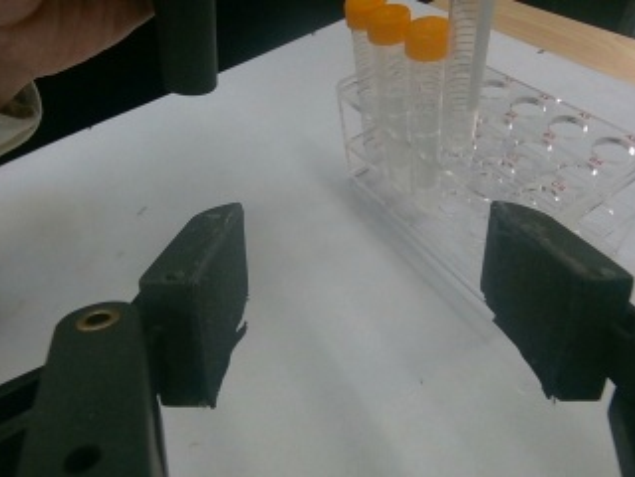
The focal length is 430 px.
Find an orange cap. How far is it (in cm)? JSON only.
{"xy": [391, 24], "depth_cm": 19.6}
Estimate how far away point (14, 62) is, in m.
0.16
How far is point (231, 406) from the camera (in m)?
0.21
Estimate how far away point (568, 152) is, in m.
0.20
